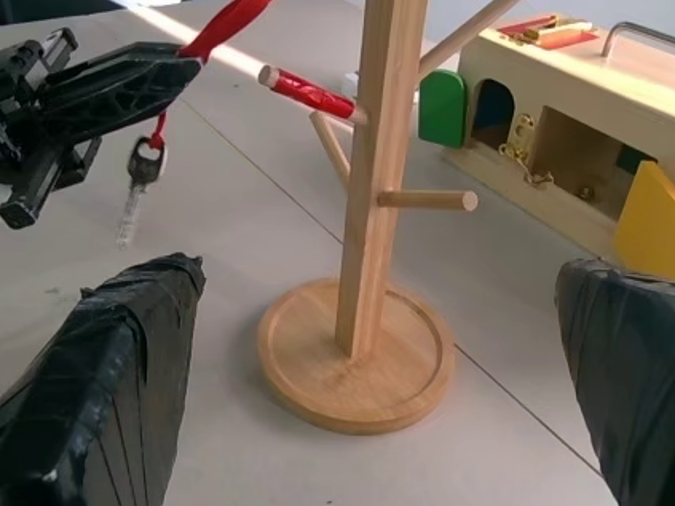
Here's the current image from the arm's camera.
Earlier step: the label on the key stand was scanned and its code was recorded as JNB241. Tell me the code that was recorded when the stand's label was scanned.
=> JNB241
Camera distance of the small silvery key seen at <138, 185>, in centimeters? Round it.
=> It's about 34 cm away.
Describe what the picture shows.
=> A robot gripper holds a key on a strap near a wooden stand with pegs, with a wooden toy box with colourful doors behind it on a pale table.
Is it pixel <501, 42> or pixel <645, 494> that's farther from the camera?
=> Pixel <501, 42> is farther.
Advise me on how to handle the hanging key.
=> Hold it by its strap and move it slowly so that it doesn't swing into anything.
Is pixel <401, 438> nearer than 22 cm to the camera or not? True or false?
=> false
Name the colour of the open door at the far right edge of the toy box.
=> Yellow
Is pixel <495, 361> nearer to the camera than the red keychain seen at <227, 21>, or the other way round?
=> The red keychain seen at <227, 21> is in front.
